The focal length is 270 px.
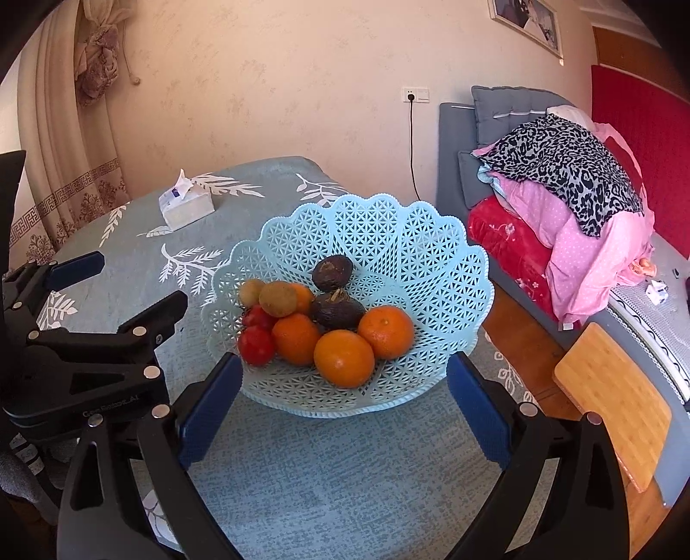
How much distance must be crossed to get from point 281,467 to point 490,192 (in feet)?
4.84

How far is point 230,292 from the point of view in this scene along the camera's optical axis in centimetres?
21.2

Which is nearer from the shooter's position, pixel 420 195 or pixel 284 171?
pixel 284 171

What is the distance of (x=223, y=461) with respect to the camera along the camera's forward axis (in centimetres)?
12.9

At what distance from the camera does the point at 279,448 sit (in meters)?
0.14

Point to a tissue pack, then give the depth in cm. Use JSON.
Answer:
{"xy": [186, 204], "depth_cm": 38.6}

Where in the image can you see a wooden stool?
(612, 409)

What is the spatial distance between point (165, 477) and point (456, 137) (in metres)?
1.62

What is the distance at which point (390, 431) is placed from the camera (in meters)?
0.14

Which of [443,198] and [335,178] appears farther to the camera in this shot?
[443,198]

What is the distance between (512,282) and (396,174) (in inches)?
33.65

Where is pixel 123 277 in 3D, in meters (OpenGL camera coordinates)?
(-0.335, 0.008, -0.305)

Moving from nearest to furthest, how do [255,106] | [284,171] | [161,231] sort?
1. [161,231]
2. [284,171]
3. [255,106]

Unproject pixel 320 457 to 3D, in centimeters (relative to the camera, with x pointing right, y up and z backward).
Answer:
(-1.3, -10.4, -13.3)

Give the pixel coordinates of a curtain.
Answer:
(64, 129)

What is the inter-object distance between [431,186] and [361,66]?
0.83 metres

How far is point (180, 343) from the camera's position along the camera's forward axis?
212mm

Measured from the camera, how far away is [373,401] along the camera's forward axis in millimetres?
130

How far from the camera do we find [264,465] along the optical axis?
129 millimetres

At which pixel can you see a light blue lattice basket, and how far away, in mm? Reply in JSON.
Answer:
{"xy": [388, 232], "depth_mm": 255}

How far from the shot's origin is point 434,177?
4.819 feet
